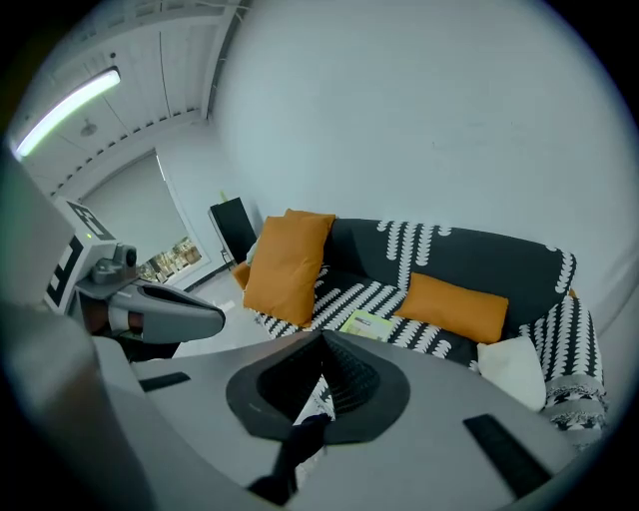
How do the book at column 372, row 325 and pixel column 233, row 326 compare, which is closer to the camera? The book at column 372, row 325 is closer.
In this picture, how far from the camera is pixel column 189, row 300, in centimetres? Around 12.0 centimetres.
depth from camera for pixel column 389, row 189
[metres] Estimated at 0.574 metres.
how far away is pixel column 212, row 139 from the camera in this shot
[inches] I'd say 73.7 inches.
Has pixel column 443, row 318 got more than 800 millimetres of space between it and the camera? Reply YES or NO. NO.
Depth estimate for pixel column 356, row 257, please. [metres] 0.796 metres.
